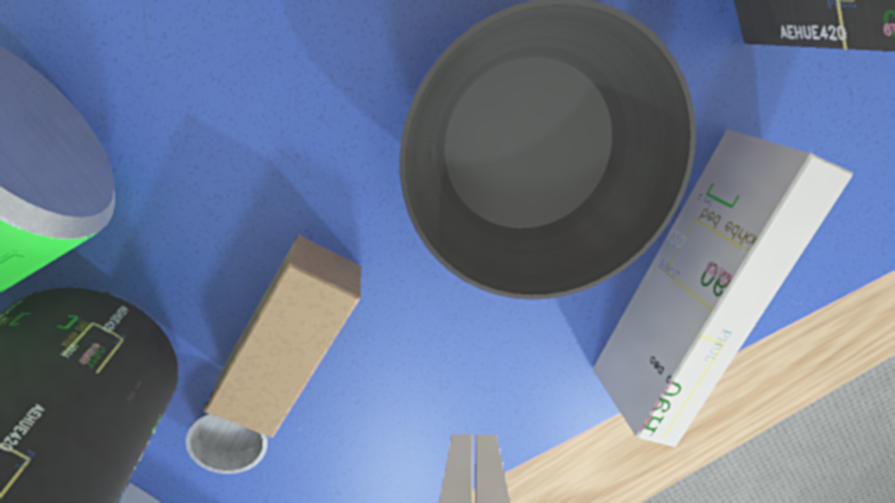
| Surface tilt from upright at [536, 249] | 35° |
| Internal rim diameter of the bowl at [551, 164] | 92 millimetres |
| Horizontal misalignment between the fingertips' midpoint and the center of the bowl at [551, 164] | 73 millimetres |
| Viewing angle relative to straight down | 23° |
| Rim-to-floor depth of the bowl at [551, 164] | 25 millimetres |
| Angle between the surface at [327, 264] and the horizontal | 90° |
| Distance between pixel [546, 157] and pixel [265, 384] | 129 millimetres |
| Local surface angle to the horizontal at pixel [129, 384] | 90° |
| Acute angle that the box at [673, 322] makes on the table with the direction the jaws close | 68° |
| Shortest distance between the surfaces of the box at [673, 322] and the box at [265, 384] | 113 millimetres |
